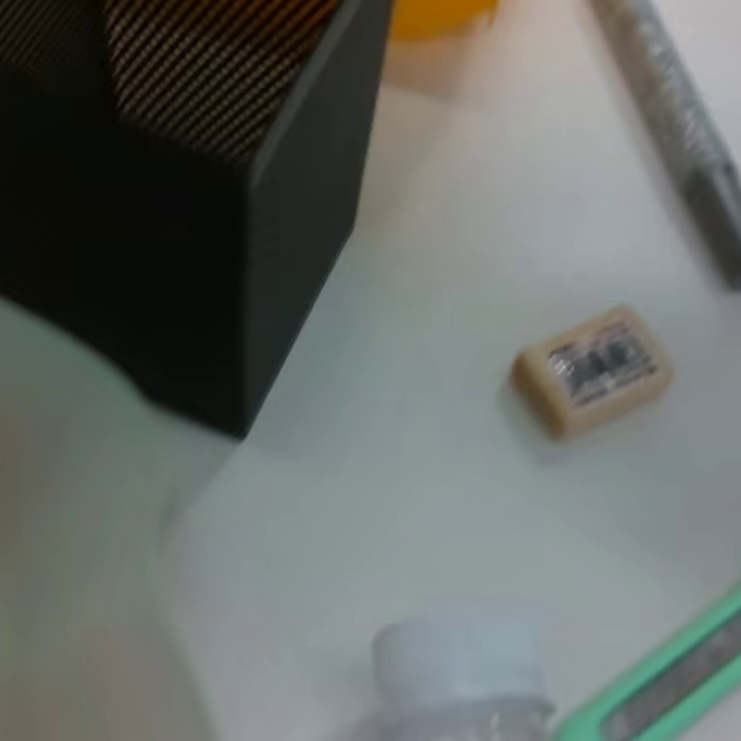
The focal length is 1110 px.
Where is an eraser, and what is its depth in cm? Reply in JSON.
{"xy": [593, 369], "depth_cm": 27.1}
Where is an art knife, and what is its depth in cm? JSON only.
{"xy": [729, 635], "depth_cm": 25.0}
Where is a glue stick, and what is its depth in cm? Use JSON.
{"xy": [677, 112], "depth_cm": 31.0}
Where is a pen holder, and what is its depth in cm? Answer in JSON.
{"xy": [142, 158], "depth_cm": 18.5}
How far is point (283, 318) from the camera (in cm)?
25.6
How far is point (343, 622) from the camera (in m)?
0.253
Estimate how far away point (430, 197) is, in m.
0.308
